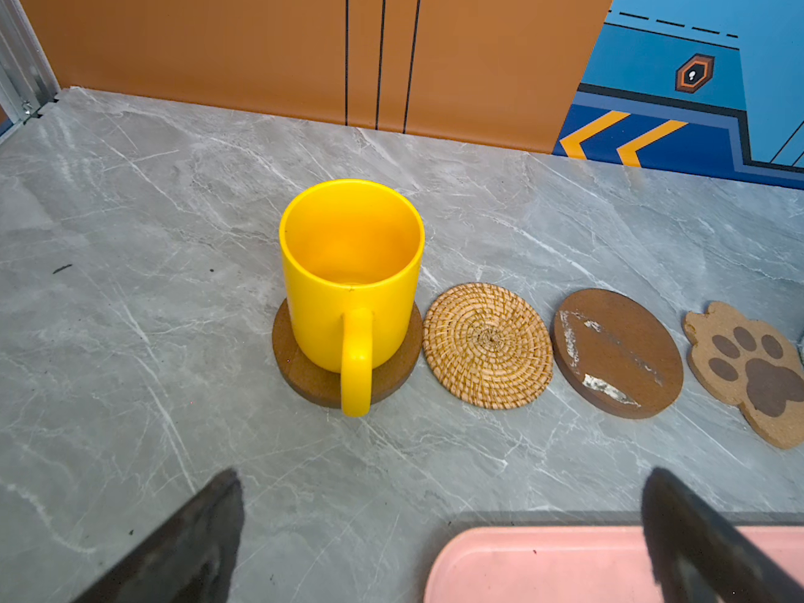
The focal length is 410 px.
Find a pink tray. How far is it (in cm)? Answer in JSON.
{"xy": [542, 578], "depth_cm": 23.5}
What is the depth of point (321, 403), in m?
0.275
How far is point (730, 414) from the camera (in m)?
0.331
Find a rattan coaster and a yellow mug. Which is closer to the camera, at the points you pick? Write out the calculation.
Rattan coaster: at (485, 336), depth ≈ 33.0 cm
Yellow mug: at (350, 226), depth ≈ 27.6 cm
Depths: 27.6 < 33.0
Closer to the camera: yellow mug
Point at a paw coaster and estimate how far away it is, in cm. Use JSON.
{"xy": [742, 359], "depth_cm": 36.1}
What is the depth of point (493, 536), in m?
0.239
